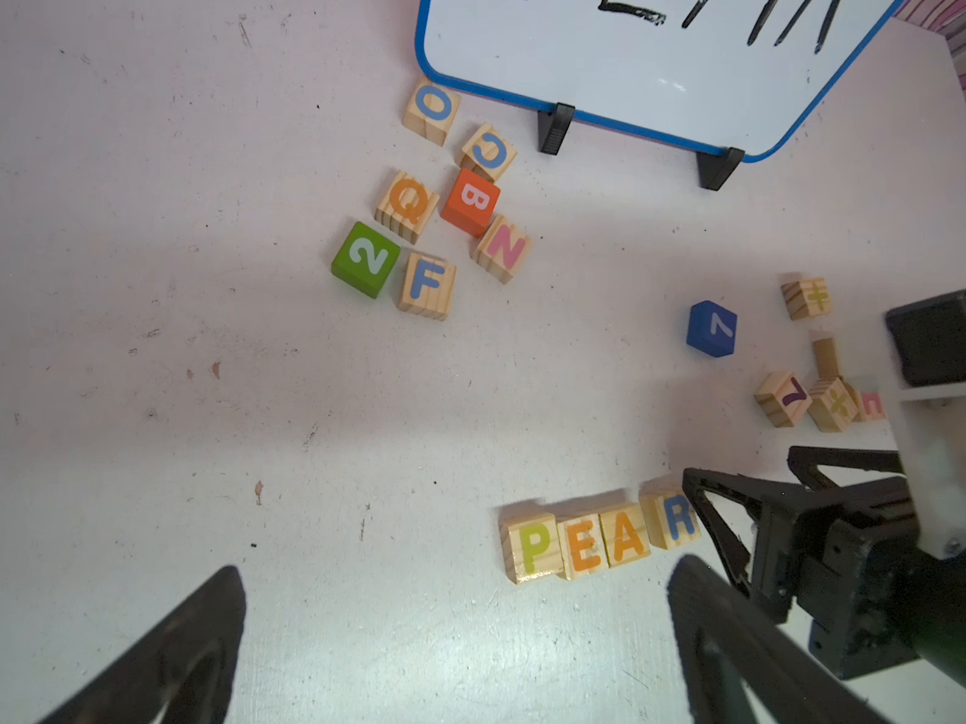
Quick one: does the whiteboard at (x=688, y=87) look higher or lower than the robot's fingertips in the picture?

higher

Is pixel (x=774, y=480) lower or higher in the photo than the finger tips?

higher

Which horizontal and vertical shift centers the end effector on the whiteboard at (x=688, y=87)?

right by 17.3 cm, up by 11.7 cm

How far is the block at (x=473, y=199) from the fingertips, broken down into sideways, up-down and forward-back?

right by 2.1 cm, up by 5.5 cm, forward by 21.4 cm

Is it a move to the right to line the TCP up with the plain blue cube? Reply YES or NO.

YES

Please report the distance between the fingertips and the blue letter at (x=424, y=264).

18.0 cm

